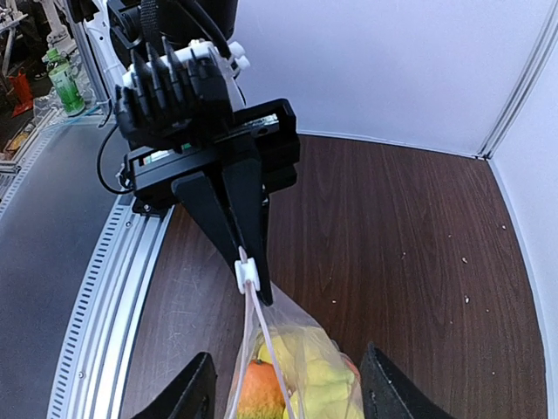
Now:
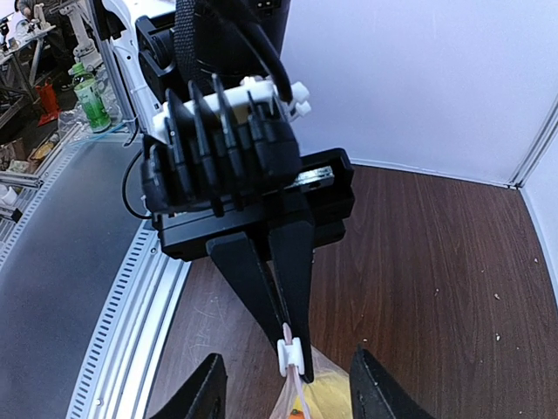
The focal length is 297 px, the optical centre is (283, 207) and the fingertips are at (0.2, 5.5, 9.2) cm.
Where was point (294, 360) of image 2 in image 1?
[250, 276]
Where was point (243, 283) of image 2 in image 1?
[203, 215]
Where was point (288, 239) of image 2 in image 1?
[238, 174]
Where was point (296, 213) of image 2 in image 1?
[244, 153]
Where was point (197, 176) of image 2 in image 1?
[153, 105]
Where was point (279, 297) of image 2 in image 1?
[235, 225]
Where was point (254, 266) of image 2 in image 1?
[211, 199]
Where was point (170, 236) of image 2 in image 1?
[141, 181]
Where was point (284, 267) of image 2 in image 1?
[237, 198]
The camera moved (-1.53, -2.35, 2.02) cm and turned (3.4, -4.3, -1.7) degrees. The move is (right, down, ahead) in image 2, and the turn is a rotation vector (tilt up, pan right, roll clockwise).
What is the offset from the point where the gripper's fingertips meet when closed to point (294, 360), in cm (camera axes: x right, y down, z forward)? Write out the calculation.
In image 1: (250, 276)
Lens distortion: too large to triangulate
Depth ≈ 11.4 cm
Right of the camera ≈ 0.5 cm
Down from the camera ≈ 6.5 cm
Offset = (right, down, depth) - fingertips = (0.5, 6.5, 11.4) - (0.2, 5.5, 9.2) = (0.3, 1.0, 2.2) cm
If I closed now, would that point be between the fingertips? no
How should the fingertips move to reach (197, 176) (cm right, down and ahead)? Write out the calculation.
In image 1: (153, 105)
Lens distortion: too large to triangulate
Depth ≈ 8.7 cm
Right of the camera = (x - centre x) * depth / focal length = (197 - 283) * 8.7 / 297 = -2.5 cm
Down from the camera = (y - centre y) * depth / focal length = (176 - 207) * 8.7 / 297 = -0.9 cm
Offset = (right, down, depth) - fingertips = (-2.5, -0.9, 8.7) - (0.2, 5.5, 9.2) = (-2.7, -6.4, -0.5) cm
If I closed now, would that point be between the fingertips? no
